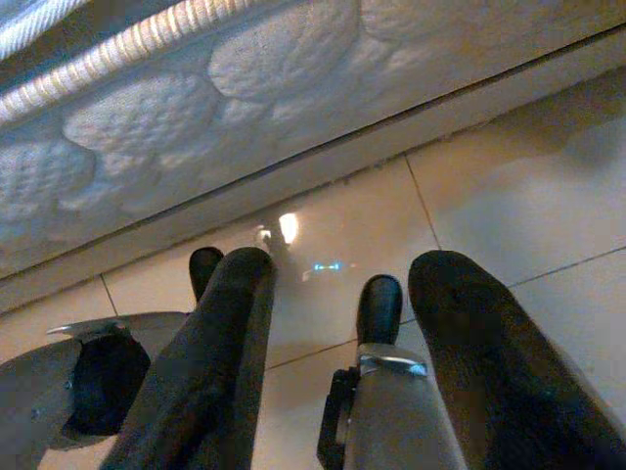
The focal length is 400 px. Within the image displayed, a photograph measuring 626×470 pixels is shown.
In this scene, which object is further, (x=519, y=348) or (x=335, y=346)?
(x=335, y=346)

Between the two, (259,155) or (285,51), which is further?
(259,155)

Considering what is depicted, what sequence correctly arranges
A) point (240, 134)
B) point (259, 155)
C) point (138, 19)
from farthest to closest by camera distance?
point (259, 155)
point (240, 134)
point (138, 19)

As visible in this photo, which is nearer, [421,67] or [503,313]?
[503,313]

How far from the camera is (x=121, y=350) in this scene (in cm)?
33.8

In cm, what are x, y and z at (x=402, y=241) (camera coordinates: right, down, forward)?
(14.0, 1.5, 62.1)

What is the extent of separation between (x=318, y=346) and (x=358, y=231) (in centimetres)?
19.7

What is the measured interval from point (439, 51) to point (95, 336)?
0.338 meters

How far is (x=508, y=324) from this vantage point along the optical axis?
6.8 centimetres

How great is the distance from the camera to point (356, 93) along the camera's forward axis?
0.761 ft

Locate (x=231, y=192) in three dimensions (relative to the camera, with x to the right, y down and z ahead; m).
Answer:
(-0.077, -0.037, 0.373)

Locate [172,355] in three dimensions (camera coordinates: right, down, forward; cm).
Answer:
(-2.3, 2.0, 6.4)

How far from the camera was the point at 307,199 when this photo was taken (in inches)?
24.77

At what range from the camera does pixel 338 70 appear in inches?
7.68

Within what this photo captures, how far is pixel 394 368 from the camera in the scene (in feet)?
0.990

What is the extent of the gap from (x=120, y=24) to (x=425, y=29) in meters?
0.134

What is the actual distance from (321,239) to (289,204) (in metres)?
0.076

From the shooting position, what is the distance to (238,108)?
19.6cm

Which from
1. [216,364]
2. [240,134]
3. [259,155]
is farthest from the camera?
[259,155]

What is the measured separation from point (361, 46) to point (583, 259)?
1.934 feet

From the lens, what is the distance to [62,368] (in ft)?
0.966

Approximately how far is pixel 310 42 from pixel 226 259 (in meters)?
0.111

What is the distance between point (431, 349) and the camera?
3.57 inches
